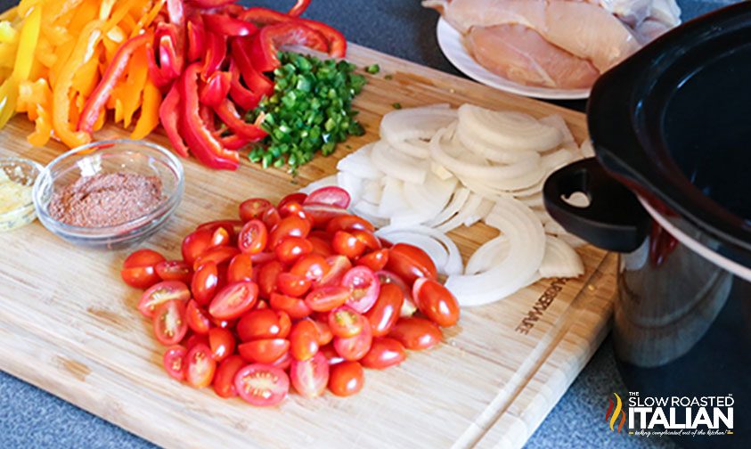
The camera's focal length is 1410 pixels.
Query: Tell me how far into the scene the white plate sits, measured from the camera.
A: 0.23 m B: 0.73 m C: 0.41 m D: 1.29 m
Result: D
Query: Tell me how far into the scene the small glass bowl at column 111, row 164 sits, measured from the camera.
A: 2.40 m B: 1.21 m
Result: B
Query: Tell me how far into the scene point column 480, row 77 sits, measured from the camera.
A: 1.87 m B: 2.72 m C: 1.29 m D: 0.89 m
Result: C
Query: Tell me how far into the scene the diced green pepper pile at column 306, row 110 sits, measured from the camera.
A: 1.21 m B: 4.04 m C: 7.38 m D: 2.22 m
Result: A
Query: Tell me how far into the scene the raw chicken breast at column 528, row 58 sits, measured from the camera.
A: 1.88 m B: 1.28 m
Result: B
